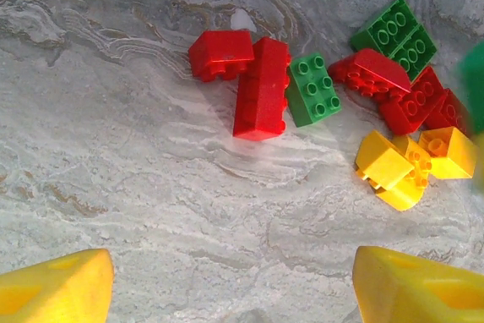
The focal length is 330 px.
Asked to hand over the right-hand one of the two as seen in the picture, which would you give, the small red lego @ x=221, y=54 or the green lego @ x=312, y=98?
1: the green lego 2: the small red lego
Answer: 1
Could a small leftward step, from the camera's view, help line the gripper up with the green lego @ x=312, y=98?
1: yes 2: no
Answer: 2
